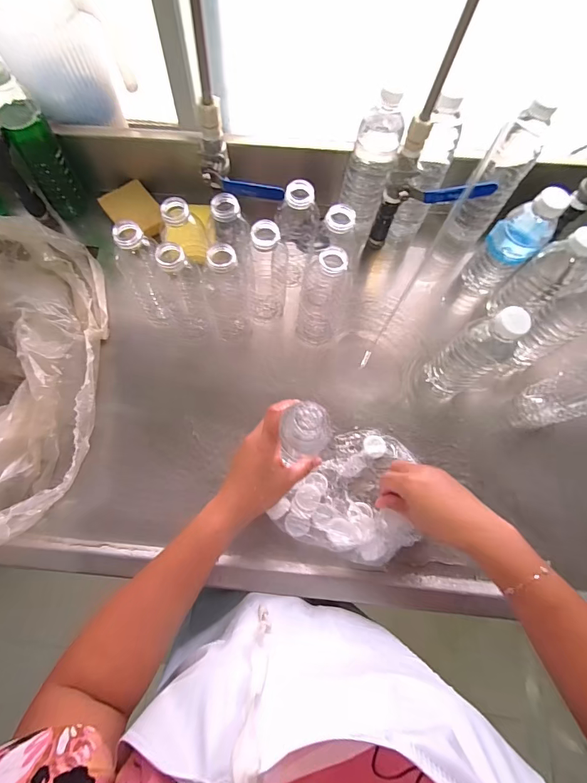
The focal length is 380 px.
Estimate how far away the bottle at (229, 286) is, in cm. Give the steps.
Endpoints: (219, 243), (233, 341)
Real span ≈ 12.9 cm
Span in pixels = √((233 - 219)² + (341 - 243)²) = 99 px
Distance = focal length × real span / span in pixels = 380 × 12.9 / 99 = 49.5 cm
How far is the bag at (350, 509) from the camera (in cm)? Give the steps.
Endpoints: (272, 521), (409, 521)
Real span ≈ 17.3 cm
Span in pixels = 409 - 272 = 137 px
Distance = focal length × real span / span in pixels = 380 × 17.3 / 137 = 48.0 cm
